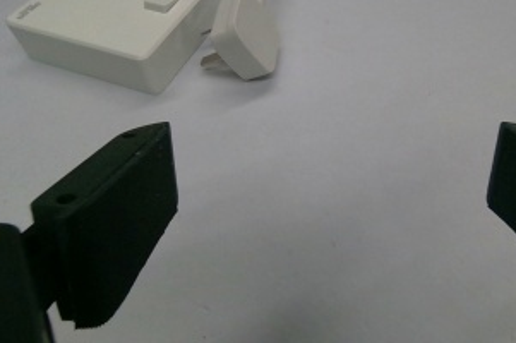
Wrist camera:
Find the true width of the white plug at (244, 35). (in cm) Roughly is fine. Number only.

4

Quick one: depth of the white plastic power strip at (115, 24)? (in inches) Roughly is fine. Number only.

7

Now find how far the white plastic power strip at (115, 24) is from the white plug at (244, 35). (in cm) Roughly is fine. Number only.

7

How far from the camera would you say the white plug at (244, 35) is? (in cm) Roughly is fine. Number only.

18

